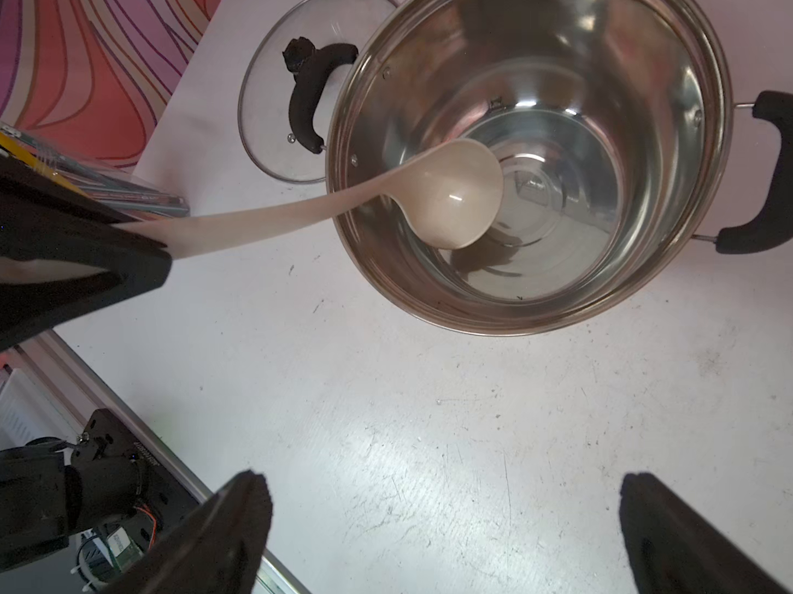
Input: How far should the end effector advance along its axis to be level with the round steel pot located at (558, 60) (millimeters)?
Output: 296 mm
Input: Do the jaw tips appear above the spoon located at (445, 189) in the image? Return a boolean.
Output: false
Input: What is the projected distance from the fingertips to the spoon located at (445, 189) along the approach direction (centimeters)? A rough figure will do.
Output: 24 cm
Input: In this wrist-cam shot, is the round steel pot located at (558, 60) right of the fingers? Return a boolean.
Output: true
